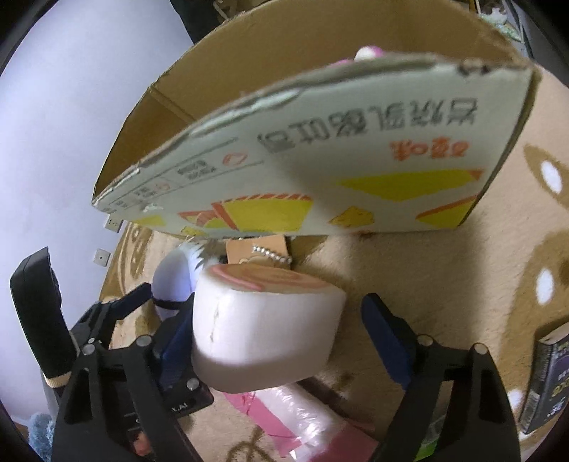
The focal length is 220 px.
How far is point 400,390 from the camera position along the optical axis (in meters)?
0.082

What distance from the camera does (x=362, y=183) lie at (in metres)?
0.066

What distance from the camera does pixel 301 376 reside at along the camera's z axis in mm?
88

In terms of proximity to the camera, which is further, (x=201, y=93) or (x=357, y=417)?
(x=201, y=93)

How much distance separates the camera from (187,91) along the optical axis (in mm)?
172

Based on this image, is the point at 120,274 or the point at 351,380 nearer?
the point at 351,380

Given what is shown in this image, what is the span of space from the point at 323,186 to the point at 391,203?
3.0cm

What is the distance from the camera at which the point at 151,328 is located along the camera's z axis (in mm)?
191

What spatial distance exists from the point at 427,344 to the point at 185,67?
0.848ft

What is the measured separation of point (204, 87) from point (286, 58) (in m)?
0.087

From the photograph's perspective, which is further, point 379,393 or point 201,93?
point 201,93

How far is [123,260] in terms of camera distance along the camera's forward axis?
0.993 feet

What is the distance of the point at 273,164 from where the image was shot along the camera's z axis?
6.1 centimetres

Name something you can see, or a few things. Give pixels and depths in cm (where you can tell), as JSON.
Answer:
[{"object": "box", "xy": [320, 178], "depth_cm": 6.6}, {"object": "dark book", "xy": [547, 377]}, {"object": "pale pink cylindrical plush", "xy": [263, 320], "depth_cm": 7.3}]

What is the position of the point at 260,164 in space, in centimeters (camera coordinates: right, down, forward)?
(-0.7, -2.1, 6.2)

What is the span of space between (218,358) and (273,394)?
54 millimetres

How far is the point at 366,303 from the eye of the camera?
0.099 metres

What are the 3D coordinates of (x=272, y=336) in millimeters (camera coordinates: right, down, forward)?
(-5, 37, 75)
